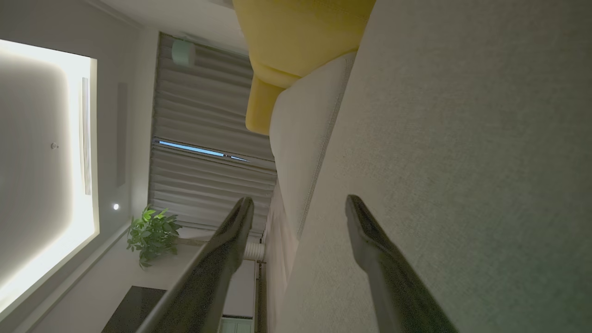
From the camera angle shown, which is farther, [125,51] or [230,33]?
[125,51]

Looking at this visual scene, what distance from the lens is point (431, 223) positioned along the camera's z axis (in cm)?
15.5

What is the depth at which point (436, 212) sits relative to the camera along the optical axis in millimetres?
153

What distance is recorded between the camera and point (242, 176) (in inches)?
152.60

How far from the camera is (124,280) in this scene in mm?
2758

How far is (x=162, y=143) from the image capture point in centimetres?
355.3

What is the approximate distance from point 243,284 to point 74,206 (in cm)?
212.1

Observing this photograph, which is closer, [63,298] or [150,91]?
[63,298]

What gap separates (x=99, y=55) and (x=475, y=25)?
352.7cm

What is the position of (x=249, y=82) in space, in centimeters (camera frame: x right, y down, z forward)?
(-70.5, -154.9, 341.2)

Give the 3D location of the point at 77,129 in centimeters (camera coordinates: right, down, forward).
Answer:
(-229.7, -58.7, 230.6)

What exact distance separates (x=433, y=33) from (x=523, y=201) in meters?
0.165

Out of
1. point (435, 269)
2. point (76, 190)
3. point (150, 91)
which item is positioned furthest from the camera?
point (150, 91)

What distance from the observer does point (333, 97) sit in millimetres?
570

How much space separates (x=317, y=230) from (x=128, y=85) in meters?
3.795

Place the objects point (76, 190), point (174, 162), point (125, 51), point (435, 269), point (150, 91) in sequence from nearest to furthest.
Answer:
point (435, 269)
point (76, 190)
point (125, 51)
point (150, 91)
point (174, 162)

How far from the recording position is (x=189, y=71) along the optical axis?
128.77 inches

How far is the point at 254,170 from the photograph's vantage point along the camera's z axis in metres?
3.856

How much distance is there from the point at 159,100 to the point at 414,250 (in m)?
4.056

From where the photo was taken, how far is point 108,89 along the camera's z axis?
2709 millimetres

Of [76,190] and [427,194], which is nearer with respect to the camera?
[427,194]

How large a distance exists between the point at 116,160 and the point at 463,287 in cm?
401.6

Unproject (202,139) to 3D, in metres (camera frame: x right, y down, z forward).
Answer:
(-1.495, -0.719, 3.614)
